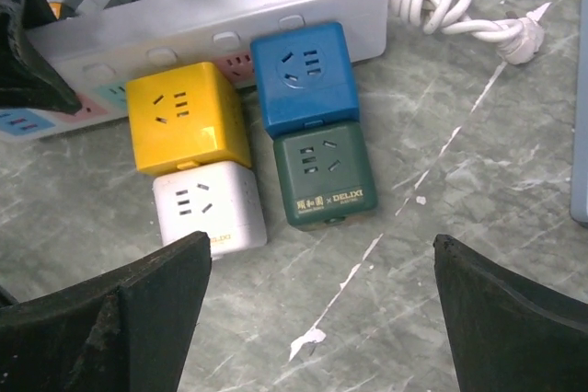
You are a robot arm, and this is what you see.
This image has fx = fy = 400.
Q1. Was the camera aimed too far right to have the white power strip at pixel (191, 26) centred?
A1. yes

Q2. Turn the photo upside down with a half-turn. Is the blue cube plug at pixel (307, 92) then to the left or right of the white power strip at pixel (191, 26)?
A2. left

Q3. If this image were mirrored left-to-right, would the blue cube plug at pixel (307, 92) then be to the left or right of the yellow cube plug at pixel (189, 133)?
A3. left

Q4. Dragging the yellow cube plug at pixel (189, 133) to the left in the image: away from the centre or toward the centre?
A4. away from the centre

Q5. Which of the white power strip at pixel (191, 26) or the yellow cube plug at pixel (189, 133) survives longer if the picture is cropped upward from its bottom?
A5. the white power strip

